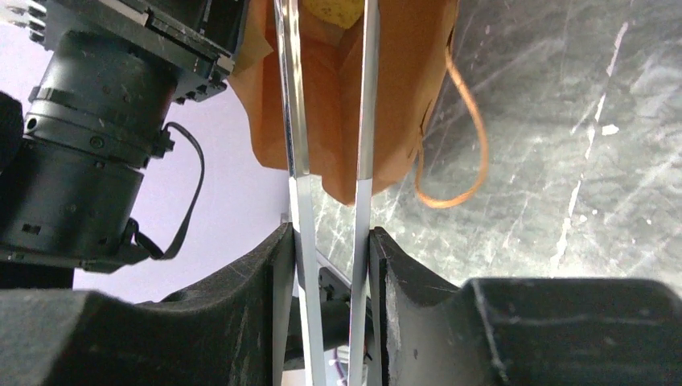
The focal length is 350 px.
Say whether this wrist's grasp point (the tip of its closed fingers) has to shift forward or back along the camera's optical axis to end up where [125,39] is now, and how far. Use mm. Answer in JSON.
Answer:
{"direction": "forward", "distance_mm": 20}

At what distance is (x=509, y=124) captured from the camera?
0.28m

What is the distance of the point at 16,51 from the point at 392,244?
1.938 feet

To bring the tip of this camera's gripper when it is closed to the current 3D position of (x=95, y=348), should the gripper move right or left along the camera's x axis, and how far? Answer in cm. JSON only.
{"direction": "left", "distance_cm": 2.2}

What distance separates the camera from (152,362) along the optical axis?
48 mm

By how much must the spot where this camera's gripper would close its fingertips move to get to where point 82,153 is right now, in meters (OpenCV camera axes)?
(-0.122, -0.037, 0.017)

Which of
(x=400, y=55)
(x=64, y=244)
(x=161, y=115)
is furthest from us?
(x=400, y=55)

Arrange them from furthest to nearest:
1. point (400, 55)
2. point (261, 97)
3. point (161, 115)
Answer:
point (400, 55)
point (261, 97)
point (161, 115)

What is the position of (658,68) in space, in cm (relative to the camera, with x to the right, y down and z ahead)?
(17.8, -7.0, 19.7)

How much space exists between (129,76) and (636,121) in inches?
11.32

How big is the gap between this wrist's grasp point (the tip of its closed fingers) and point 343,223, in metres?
0.37

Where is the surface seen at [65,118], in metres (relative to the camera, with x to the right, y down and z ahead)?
(-0.134, -0.035, 0.164)

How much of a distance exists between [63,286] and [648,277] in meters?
0.34

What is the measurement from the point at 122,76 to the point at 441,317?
0.20 metres

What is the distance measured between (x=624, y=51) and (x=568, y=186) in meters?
0.09

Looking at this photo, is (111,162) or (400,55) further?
(400,55)

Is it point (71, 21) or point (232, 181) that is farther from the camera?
point (232, 181)

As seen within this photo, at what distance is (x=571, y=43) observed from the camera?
0.24 m

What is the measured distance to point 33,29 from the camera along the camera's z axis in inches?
7.14

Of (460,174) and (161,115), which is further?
(460,174)

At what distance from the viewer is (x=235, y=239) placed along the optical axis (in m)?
0.69

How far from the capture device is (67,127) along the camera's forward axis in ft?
0.54

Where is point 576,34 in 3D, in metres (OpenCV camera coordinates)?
(0.155, -0.106, 0.233)

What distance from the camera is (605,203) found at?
22.4 cm

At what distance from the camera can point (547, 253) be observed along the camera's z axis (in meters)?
0.26

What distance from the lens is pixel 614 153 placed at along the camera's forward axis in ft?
0.72

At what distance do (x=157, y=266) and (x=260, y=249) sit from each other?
1.981 feet
